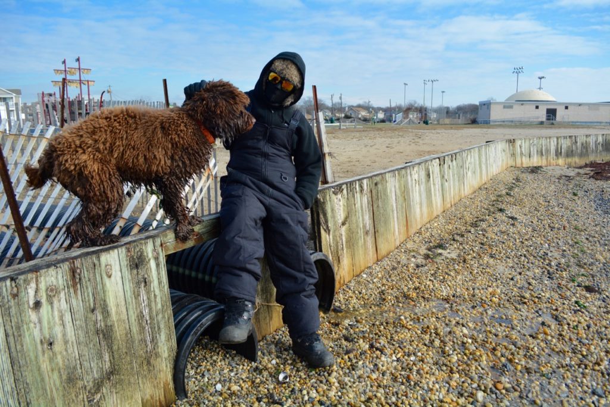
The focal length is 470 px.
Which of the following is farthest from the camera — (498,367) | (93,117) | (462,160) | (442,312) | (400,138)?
(400,138)

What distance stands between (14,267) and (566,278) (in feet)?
19.0

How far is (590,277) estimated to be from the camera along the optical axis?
5.82 m

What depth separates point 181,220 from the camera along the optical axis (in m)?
2.98

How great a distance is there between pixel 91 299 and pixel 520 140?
1852 cm

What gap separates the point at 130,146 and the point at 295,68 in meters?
1.30

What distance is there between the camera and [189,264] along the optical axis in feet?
13.3

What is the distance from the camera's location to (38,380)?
7.23ft

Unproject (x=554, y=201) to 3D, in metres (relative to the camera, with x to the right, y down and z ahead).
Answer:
(5.80, -0.04, 10.84)

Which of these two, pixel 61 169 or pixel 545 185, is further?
pixel 545 185

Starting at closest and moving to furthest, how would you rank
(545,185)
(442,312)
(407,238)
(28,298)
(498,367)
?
(28,298)
(498,367)
(442,312)
(407,238)
(545,185)

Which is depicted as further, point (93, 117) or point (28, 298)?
point (93, 117)

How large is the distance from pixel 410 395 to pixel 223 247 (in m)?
1.62

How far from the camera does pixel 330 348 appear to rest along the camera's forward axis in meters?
3.76

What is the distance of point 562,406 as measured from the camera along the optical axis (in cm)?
320

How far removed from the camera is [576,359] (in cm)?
381

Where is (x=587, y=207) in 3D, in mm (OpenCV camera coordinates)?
(6403, 81, 10609)

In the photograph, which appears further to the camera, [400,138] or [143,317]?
[400,138]

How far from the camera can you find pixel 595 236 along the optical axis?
7.99 meters

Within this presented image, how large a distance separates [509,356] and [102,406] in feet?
9.93

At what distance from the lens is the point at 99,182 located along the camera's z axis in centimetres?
252

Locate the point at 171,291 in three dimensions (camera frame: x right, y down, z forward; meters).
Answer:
(-1.08, 0.71, 3.79)

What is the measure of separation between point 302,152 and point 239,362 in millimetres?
1630
